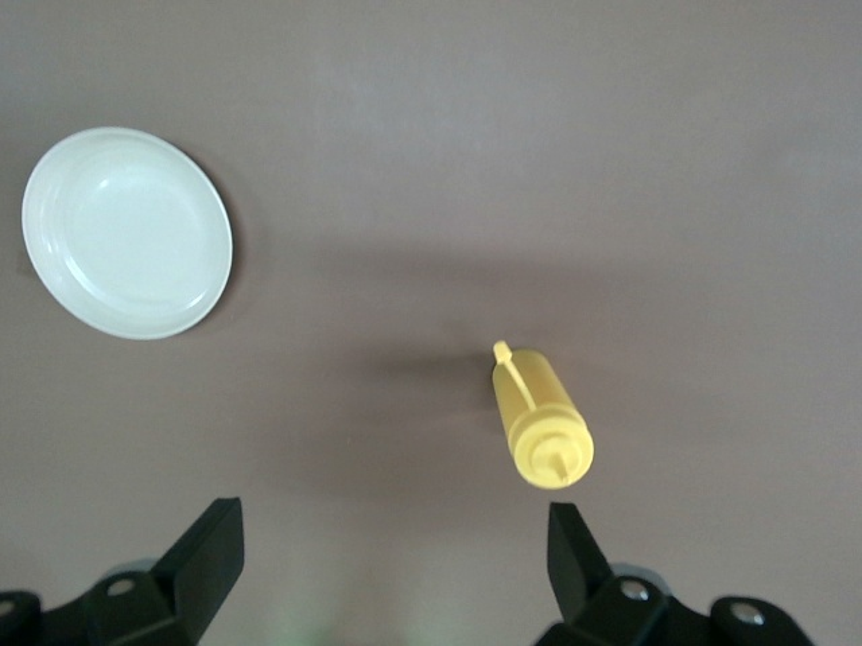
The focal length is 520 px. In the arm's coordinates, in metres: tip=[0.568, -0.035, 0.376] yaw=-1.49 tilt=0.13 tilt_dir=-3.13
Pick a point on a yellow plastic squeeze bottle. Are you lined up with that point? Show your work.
Yellow plastic squeeze bottle: pixel (548, 438)
Where the gripper would land: (423, 291)
Offset right in the picture ≈ 0.097 m
Offset up in the picture ≈ -0.080 m
Picture right, in the arm's axes = (cos(yaw), sin(yaw)) = (cos(-1.49), sin(-1.49)) = (0.081, -0.997)
Picture up, in the arm's axes = (-sin(yaw), cos(yaw)) = (0.997, 0.081)
Move = offset right × picture right + offset up × picture up = 0.097 × (0.081, -0.997) + (-0.080) × (0.997, 0.081) = (-0.072, -0.103) m
Target = tip + move = (0.568, -0.035) + (-0.072, -0.103) = (0.496, -0.138) m
Distance to move = √((-0.072)² + (-0.103)²) = 0.126 m
Lined up (within 0.02 m)? 0.126 ≥ 0.02, so no
